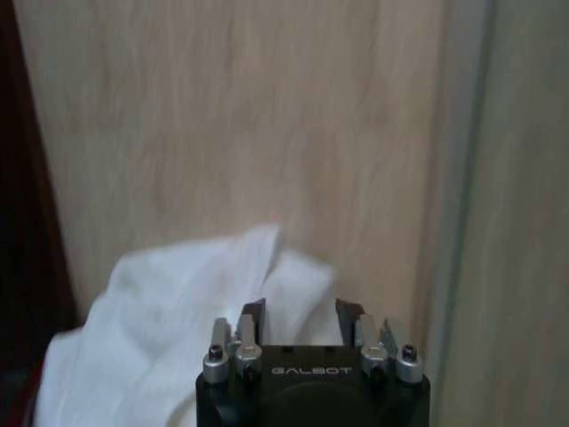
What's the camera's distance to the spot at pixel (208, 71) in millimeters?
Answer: 361
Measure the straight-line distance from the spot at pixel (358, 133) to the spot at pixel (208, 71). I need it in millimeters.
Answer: 201
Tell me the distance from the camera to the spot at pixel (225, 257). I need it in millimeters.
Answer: 329
